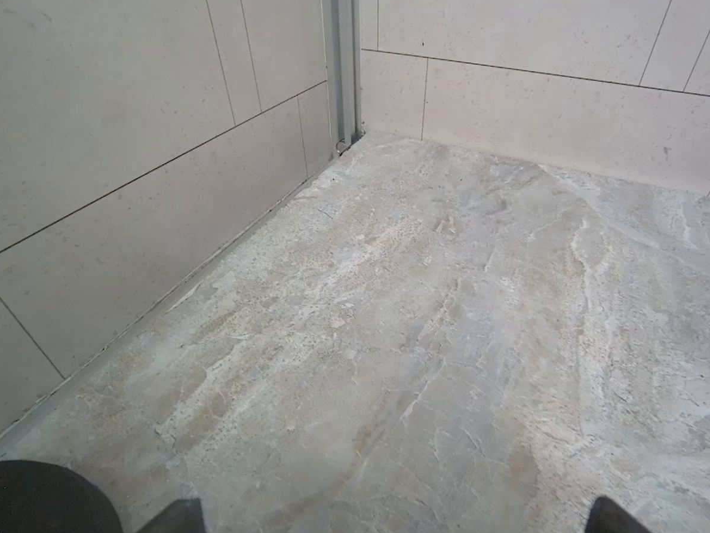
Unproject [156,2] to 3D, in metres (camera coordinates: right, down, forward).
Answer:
(-0.123, -0.155, 0.271)

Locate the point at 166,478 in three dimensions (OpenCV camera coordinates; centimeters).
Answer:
(-8.1, 8.7, 18.0)

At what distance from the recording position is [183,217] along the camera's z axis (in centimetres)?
32.3

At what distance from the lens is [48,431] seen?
20.3 cm

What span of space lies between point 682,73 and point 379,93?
0.31 metres

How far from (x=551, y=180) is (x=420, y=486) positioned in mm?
307

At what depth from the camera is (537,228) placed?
311 millimetres

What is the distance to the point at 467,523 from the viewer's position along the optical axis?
0.16 meters

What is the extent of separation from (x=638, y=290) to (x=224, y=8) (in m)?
0.35

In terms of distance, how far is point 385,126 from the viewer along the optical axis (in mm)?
504

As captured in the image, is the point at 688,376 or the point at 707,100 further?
the point at 707,100

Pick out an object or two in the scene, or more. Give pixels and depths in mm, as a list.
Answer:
- bare bench [518, 312]: 244 mm

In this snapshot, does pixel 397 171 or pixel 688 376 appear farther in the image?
pixel 397 171

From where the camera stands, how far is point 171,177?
0.31 m

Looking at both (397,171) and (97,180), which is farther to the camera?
(397,171)

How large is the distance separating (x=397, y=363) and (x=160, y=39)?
24.7 cm

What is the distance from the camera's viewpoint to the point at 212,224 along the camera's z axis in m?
0.35

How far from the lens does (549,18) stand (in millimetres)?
377
